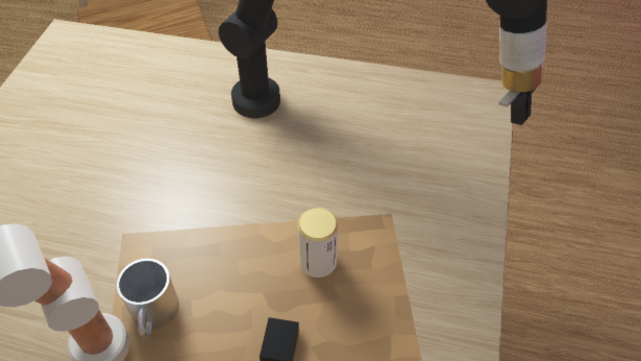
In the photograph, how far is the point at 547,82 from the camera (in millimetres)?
2643

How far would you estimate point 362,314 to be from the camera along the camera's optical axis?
39.64 inches

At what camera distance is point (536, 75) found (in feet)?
3.000

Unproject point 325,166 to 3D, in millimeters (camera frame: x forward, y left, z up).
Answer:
(1213, -10, 28)

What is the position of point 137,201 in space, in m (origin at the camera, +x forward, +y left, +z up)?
(1.156, 0.356, -0.041)

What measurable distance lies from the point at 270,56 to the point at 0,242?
0.847 meters

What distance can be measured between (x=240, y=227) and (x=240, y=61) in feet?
1.116

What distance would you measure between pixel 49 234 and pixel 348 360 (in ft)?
1.979

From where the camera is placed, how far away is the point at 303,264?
1.033 meters

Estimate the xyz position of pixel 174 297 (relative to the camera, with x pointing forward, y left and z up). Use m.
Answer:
(0.984, 0.242, -0.194)

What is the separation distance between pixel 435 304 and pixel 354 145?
38.1 centimetres

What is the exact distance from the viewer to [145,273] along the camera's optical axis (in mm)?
1000

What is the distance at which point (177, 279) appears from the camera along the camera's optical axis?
3.437ft

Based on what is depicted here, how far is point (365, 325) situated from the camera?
99.5 cm

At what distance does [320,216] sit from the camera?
38.75 inches

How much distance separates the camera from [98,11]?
221.6 cm
